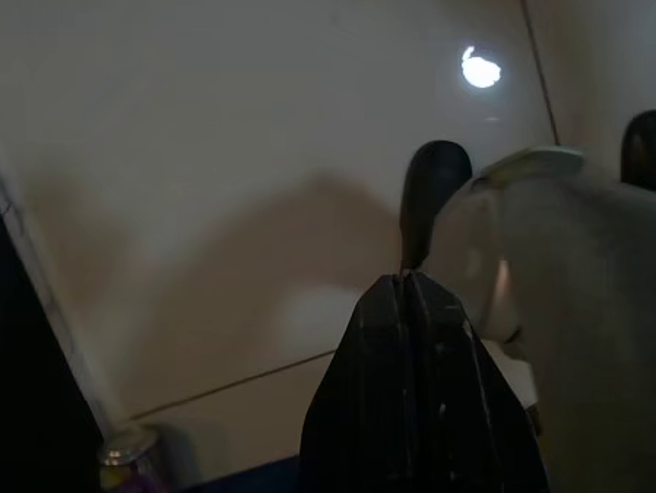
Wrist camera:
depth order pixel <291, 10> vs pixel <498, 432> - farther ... Pixel <291, 10>
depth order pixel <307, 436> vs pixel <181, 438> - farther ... Pixel <181, 438>
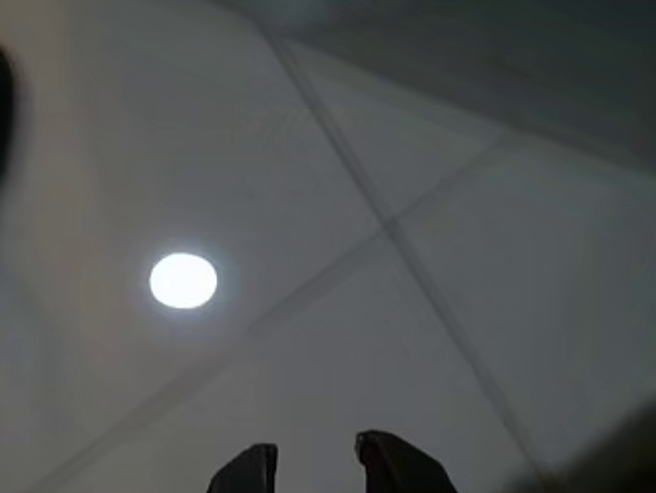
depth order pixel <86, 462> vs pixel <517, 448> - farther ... Pixel <517, 448>
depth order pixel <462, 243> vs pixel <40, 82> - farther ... Pixel <462, 243>
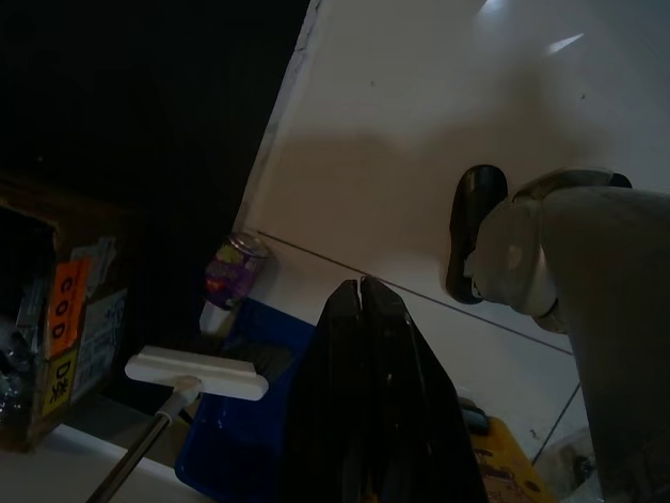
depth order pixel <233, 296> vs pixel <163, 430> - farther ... Pixel <233, 296>
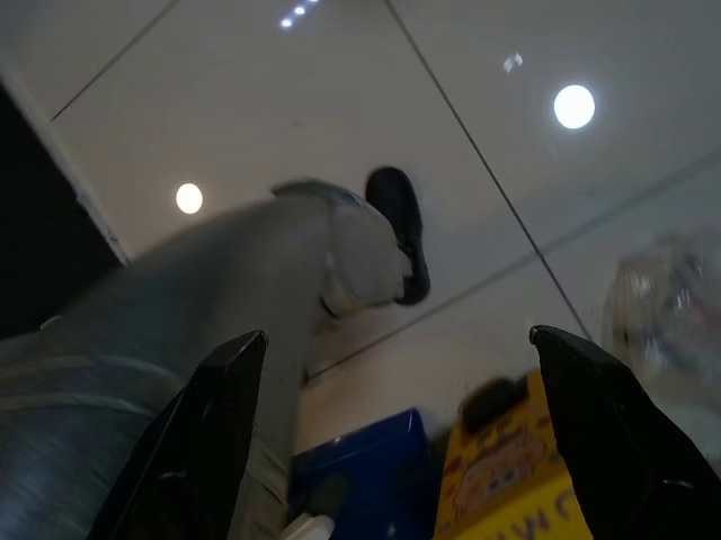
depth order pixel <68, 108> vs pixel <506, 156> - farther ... Pixel <68, 108>
